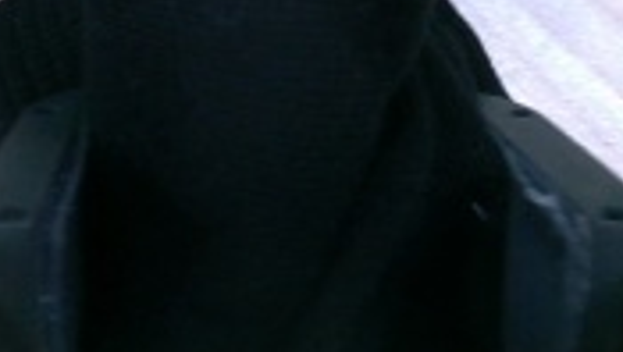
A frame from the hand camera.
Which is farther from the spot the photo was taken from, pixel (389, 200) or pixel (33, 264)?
pixel (389, 200)
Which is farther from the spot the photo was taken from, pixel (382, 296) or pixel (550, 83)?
pixel (550, 83)
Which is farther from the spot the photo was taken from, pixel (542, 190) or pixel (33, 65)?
pixel (33, 65)
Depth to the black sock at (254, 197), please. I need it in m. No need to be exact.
0.09
